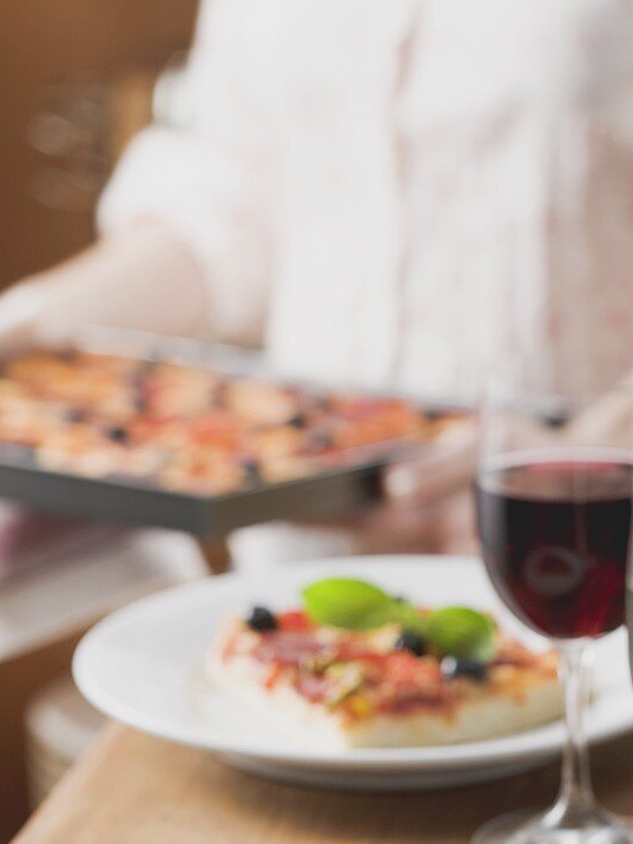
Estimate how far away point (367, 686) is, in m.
1.33
